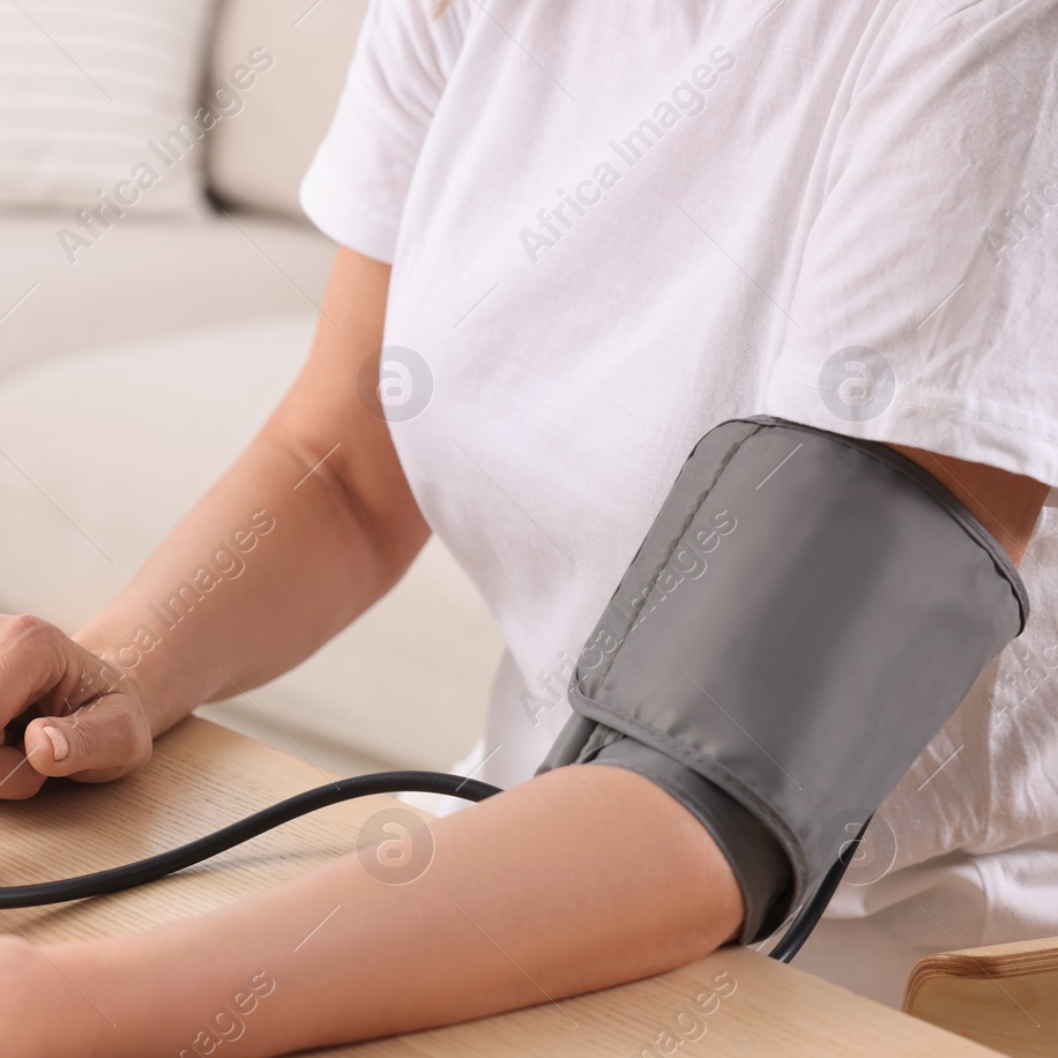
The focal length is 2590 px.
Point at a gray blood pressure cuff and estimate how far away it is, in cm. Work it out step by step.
Pixel: (790, 647)
Opposite edges: (694, 813), (898, 455)
Span in the image = √((898 − 694)² + (813 − 455)²) = 412 px
Real span ≈ 12.7 cm
Depth = focal length × real span / span in the image = 2590 × 12.7 / 412 = 79.8 cm
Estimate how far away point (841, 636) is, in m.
0.790
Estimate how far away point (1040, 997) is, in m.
0.867
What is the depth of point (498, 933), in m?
0.783
